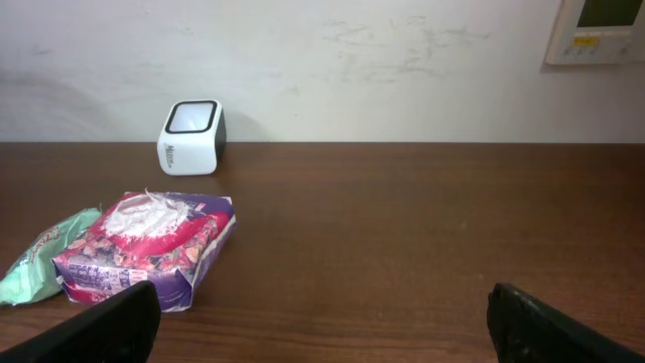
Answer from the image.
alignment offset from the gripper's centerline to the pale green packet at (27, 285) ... 25.6 cm to the left, then 13.0 cm down
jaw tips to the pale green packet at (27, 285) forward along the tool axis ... 14.6 cm
